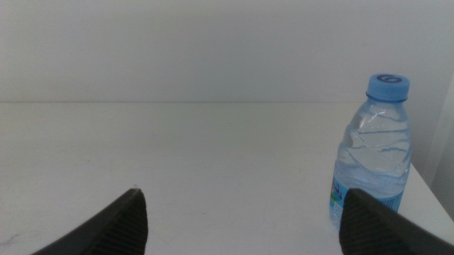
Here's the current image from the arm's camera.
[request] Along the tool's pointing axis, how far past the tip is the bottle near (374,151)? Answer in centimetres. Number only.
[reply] 14.5
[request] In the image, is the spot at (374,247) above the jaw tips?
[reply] No.
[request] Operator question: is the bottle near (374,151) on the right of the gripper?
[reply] Yes.
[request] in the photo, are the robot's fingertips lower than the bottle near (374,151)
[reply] Yes.
